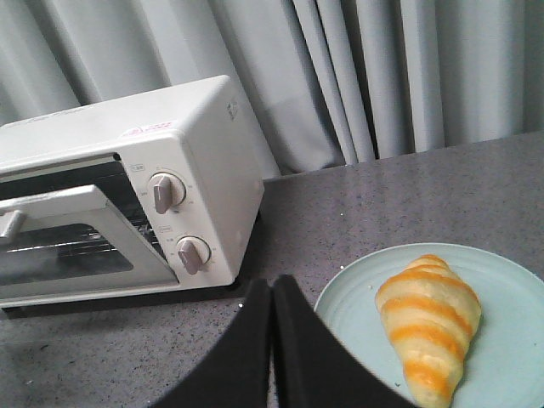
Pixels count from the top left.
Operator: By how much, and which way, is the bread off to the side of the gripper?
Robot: 4.9 inches right.
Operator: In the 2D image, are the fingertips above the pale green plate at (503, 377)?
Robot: Yes.
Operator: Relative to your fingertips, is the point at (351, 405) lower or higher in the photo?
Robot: Lower.
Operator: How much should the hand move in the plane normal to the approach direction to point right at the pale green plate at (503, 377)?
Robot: 6.8 inches right, 6.6 inches down.
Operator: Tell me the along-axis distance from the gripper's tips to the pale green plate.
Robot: Around 5.7 inches.
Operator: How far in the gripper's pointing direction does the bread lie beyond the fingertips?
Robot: Around 7.0 inches.
